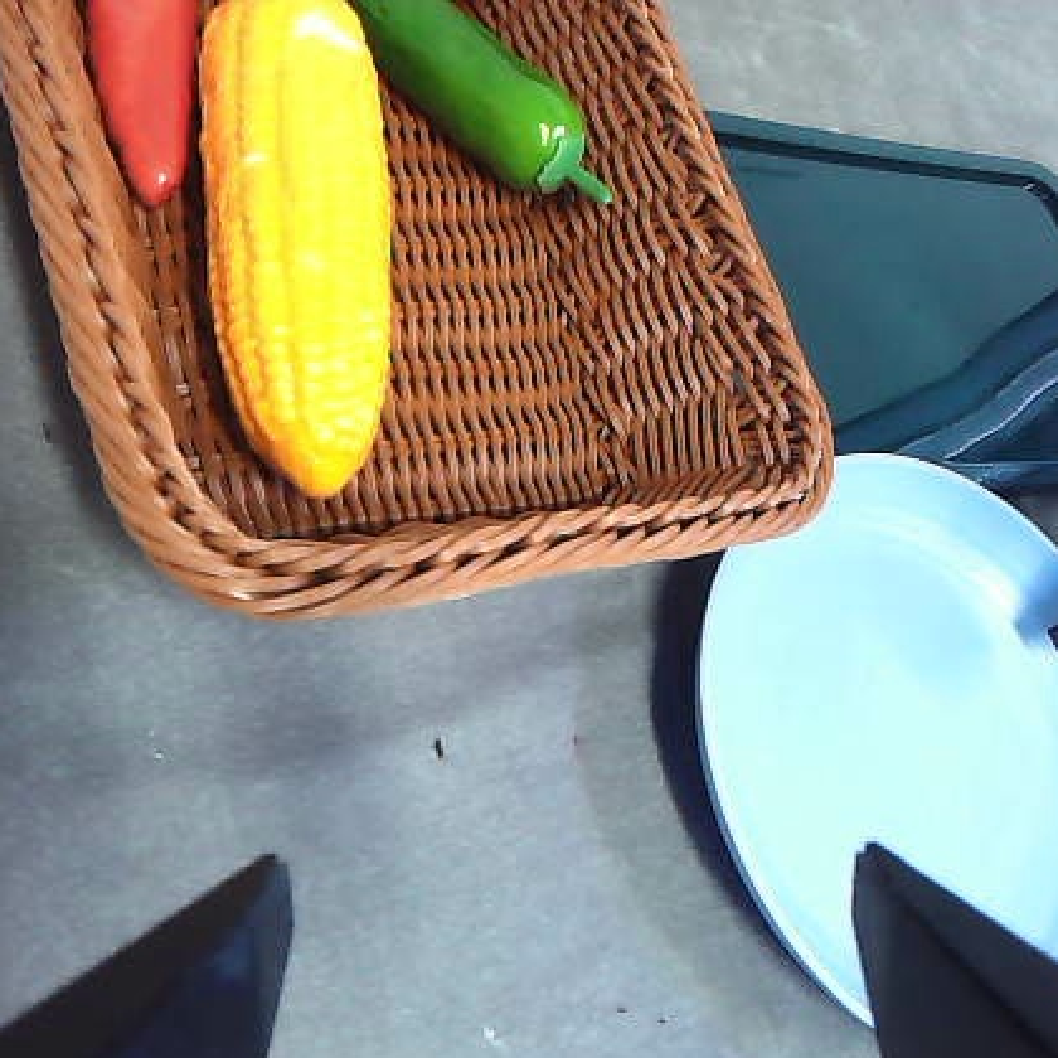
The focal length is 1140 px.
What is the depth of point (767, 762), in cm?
35.4
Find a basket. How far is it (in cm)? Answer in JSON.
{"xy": [583, 429], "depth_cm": 35.3}
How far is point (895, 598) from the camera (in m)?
0.406
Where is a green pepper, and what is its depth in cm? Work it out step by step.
Position in the image: (474, 86)
Edges: (452, 137), (516, 56)
Apparent size = sqrt((516 - 452)^2 + (137 - 56)^2) = 103 px
True size ≈ 3.1 cm
Distance from the camera = focal length * true size / apparent size = 1140 * 3.1 / 103 = 34.3 cm
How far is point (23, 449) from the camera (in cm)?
28.3
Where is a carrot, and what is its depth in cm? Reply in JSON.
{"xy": [144, 86], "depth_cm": 29.0}
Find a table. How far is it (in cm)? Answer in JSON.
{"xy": [56, 759], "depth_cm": 26.2}
